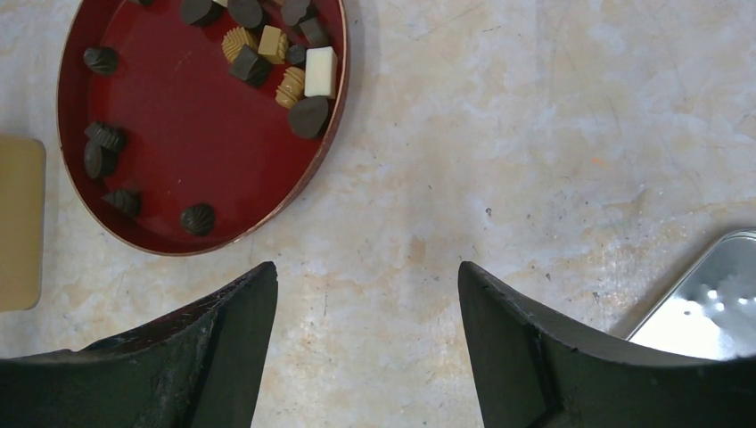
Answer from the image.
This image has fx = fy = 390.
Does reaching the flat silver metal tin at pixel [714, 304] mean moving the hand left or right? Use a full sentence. To center on the flat silver metal tin, the arm must translate right.
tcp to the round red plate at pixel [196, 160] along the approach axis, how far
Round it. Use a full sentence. The forward offset of the round red plate from the gripper's fingertips along the gripper's pointing direction is 18 cm.
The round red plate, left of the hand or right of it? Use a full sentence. With respect to the fingers, the round red plate is located on the left.
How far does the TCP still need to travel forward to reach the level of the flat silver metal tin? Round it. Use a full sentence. The forward distance from the fingertips along the gripper's pointing direction to the flat silver metal tin is 2 cm.
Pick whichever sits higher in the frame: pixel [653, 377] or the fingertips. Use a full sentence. In the frame, the fingertips appear higher than pixel [653, 377].
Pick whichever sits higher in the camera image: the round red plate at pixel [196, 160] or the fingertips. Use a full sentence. The round red plate at pixel [196, 160] is higher in the camera image.
